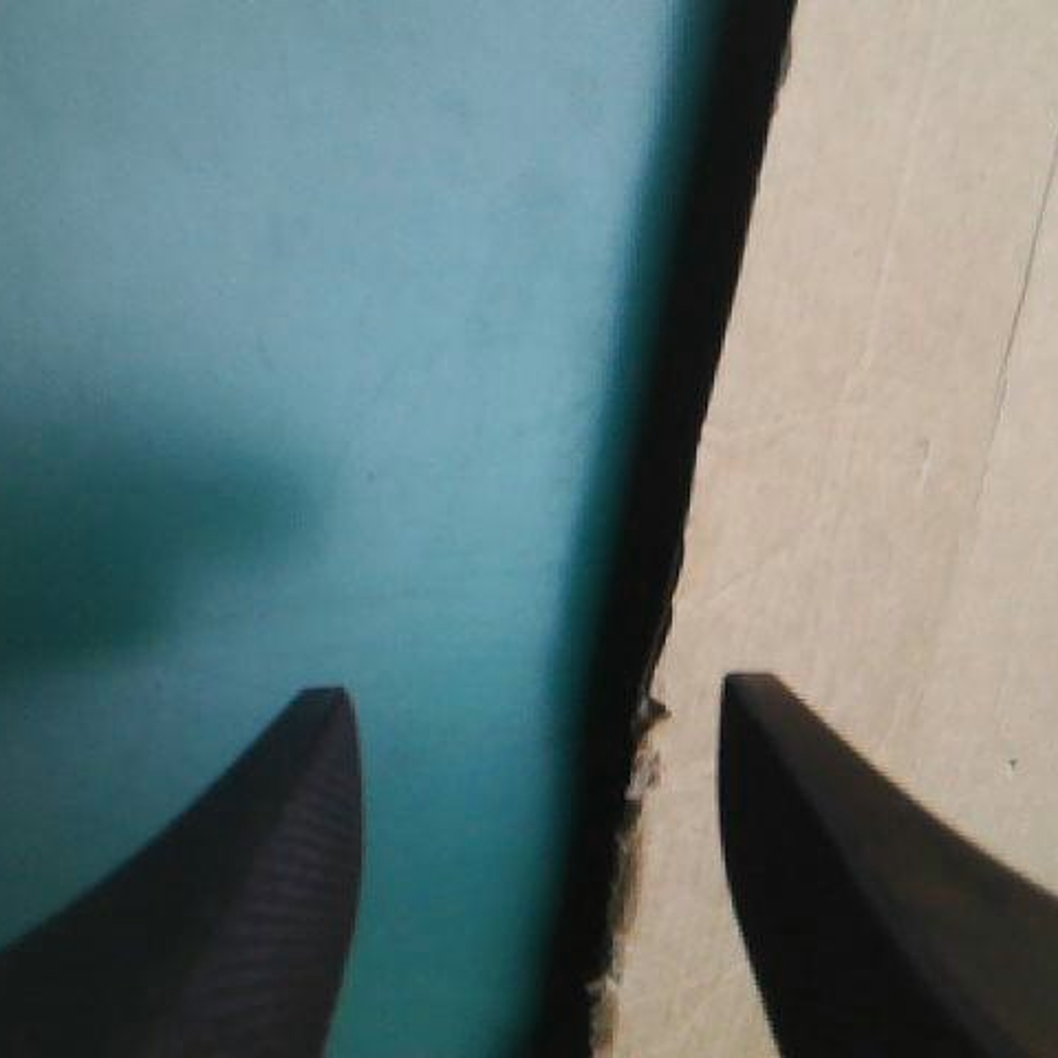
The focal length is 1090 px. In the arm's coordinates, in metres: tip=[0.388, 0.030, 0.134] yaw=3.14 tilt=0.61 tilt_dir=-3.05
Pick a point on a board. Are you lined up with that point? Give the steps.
Board: at (955, 441)
Spot straight below the gripper: (348, 616)
Gap right in the picture ≈ 0.139 m
Gap up in the picture ≈ 0.000 m
Picture right, in the arm's axes = (cos(yaw), sin(yaw)) = (cos(3.14), sin(3.14)) = (-1.000, 0.002)
Picture up, in the arm's axes = (-sin(yaw), cos(yaw)) = (-0.002, -1.000)
Move = gap right * picture right + gap up * picture up = 0.139 * (-1.000, 0.002) + 0.000 * (-0.002, -1.000) = (-0.139, 0.000) m
New position = tip + move = (0.388, 0.030) + (-0.139, 0.000) = (0.249, 0.030) m
Distance to move = sqrt((-0.139)^2 + 0.000^2) = 0.139 m
Lined up (within 0.02 m)? 0.139 >= 0.02, so no
